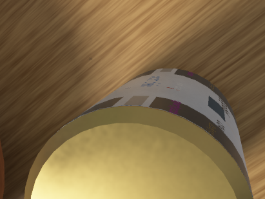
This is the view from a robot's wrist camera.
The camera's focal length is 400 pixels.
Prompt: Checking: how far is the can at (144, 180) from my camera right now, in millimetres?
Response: Roughly 118 millimetres

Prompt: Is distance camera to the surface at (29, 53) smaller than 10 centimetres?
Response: No

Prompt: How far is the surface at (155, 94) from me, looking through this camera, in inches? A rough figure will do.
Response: Roughly 5 inches

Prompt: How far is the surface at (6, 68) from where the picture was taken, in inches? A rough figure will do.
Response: Roughly 9 inches

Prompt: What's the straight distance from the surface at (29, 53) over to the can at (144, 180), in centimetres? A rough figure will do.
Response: Roughly 14 centimetres

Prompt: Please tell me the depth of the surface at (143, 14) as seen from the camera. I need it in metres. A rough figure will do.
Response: Roughly 0.22 metres

